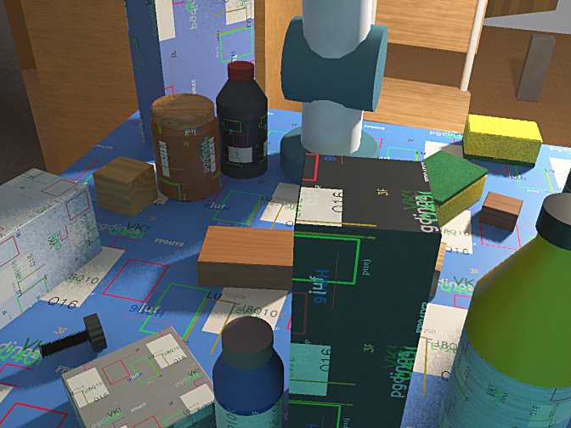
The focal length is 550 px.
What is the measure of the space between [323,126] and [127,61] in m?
1.19

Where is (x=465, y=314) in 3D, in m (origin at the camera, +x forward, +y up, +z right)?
(0.478, -0.089, 0.159)

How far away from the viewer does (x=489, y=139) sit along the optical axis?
0.70 m

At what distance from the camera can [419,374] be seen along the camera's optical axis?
423mm

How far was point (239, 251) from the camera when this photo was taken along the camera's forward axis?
1.645ft

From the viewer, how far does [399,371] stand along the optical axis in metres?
0.30

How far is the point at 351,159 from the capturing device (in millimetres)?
302

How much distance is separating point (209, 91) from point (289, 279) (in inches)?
12.66

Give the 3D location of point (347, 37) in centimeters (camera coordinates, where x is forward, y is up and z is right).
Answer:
(55.7, 17.9, 6.4)

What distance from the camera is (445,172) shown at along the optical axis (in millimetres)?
609

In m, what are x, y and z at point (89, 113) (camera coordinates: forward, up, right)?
(1.784, 0.319, -0.618)

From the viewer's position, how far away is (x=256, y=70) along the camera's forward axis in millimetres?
1559

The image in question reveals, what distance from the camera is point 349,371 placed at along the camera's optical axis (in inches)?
11.85

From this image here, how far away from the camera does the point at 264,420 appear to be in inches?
13.18

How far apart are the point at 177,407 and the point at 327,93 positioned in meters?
0.36
